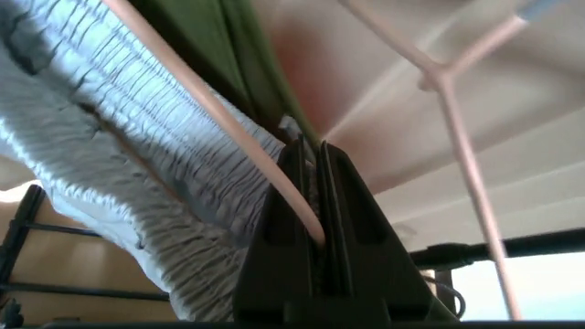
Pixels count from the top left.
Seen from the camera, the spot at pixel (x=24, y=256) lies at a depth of 30.6 inches.
